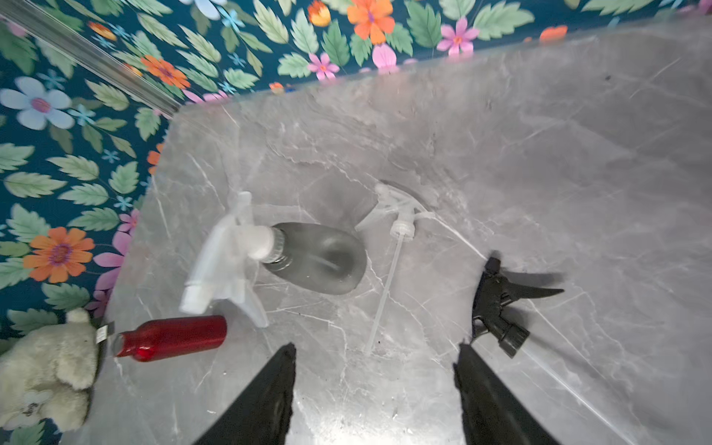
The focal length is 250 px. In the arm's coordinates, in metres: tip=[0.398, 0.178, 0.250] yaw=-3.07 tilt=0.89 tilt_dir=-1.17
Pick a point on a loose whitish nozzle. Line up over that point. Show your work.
Loose whitish nozzle: at (400, 221)
Where the gripper would land: (439, 332)
Gap right in the image ≈ -0.036 m
Gap up in the image ≈ 0.125 m
Image right, in the arm's axes = (cos(yaw), sin(yaw)) = (cos(-3.07), sin(-3.07)) = (-0.997, -0.072)
Image up, in the arm's axes = (-sin(yaw), cos(yaw)) = (0.072, -0.997)
Move = gap right × image right + gap up × image up = -0.036 × (-0.997, -0.072) + 0.125 × (0.072, -0.997) = (0.045, -0.122) m
Target = tip + move = (0.398, 0.178) + (0.045, -0.122) = (0.443, 0.056) m
Length of the move = √(0.045² + (-0.122)²) = 0.130 m
Lined up to begin with (within 0.02 m)? 0.130 ≥ 0.02, so no
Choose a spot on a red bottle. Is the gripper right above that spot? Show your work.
Red bottle: at (168, 336)
Where the gripper would land: (439, 332)
Gap right in the image ≈ -0.341 m
Gap up in the image ≈ -0.012 m
Image right, in the arm's axes = (cos(yaw), sin(yaw)) = (cos(-3.07), sin(-3.07)) = (-0.997, -0.072)
Image up, in the arm's axes = (-sin(yaw), cos(yaw)) = (0.072, -0.997)
Move = gap right × image right + gap up × image up = -0.341 × (-0.997, -0.072) + (-0.012) × (0.072, -0.997) = (0.339, 0.037) m
Target = tip + move = (0.398, 0.178) + (0.339, 0.037) = (0.737, 0.215) m
Length of the move = √(0.339² + 0.037²) = 0.341 m
Lined up (within 0.02 m)? 0.341 ≥ 0.02, so no
